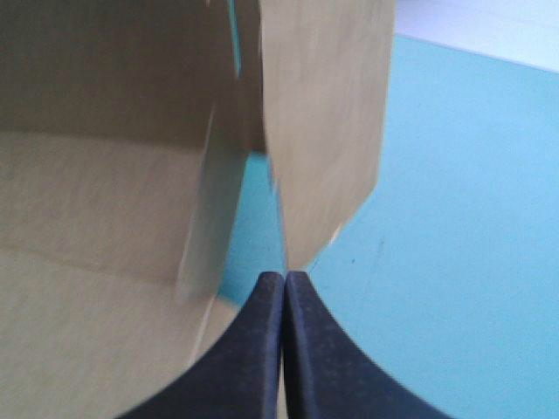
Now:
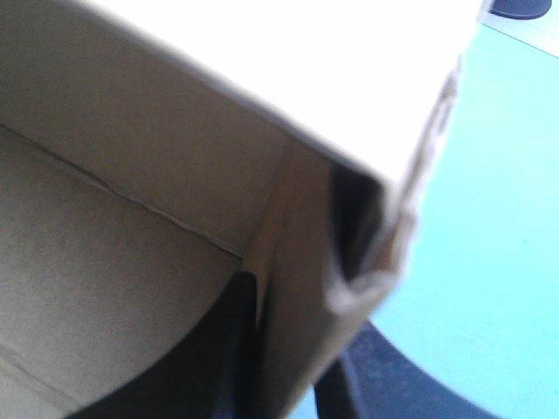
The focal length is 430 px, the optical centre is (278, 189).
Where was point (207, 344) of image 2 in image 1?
on the gripper
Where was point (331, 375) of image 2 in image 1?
on the gripper
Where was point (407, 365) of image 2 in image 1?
on the gripper
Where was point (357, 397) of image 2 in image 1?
on the gripper
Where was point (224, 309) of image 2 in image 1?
on the gripper
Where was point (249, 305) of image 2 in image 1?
on the gripper
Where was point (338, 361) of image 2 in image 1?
on the gripper
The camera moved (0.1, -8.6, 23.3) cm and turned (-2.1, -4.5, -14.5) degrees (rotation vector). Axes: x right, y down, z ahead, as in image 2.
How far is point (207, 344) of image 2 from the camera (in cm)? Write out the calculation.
In image 1: it moves with the camera, so can't triangulate
Estimated depth ≈ 8.1 cm
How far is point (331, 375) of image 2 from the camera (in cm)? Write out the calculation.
In image 1: it moves with the camera, so can't triangulate
Estimated depth ≈ 8.1 cm
